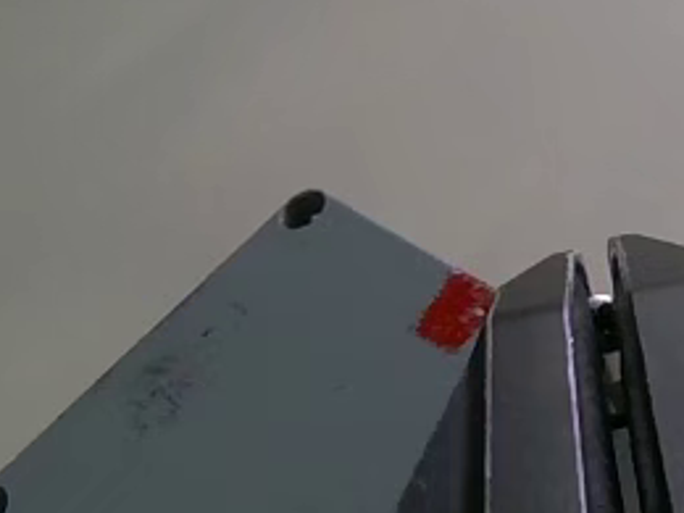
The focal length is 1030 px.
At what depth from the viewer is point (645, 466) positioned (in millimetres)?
67

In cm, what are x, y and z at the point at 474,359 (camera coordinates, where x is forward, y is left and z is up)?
(8.0, -1.0, -0.8)

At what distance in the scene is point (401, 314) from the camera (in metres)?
0.14

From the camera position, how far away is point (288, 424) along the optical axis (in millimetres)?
136

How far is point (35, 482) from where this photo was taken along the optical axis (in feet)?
0.47

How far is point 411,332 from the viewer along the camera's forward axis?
0.14m

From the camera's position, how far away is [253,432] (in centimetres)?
13.8

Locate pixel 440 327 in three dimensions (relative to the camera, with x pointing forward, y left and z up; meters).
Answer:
(0.137, -0.013, -0.009)

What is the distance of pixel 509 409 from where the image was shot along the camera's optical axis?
0.236 feet

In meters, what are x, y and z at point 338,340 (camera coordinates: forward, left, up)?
(0.142, 0.000, -0.011)

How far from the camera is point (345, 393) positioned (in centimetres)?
13.6

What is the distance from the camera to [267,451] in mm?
135
